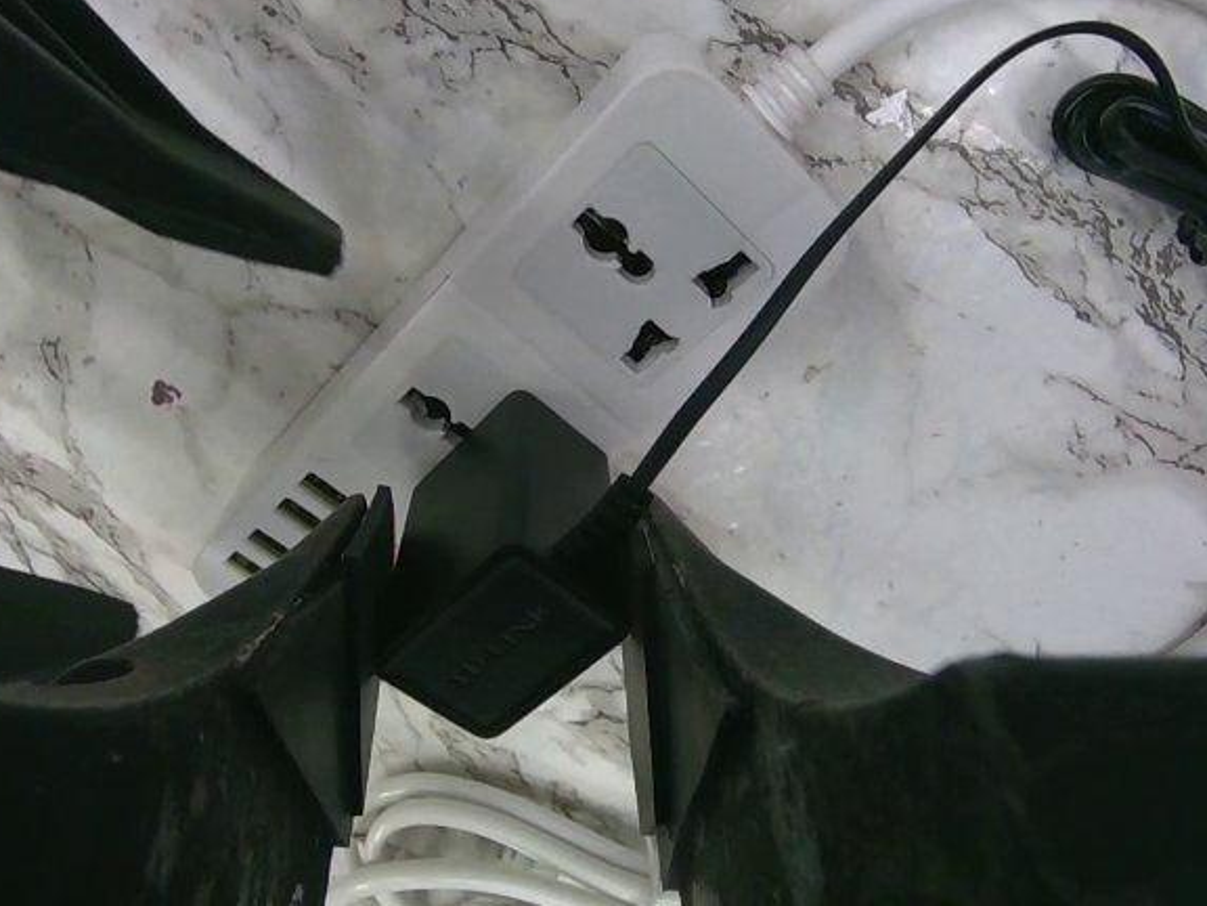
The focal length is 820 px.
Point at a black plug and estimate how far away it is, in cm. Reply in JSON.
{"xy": [508, 586], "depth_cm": 11.8}
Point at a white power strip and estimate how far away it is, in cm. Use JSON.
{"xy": [596, 288], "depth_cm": 14.7}
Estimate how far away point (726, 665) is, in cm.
7.4
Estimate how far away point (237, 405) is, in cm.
21.6
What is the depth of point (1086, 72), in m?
0.148
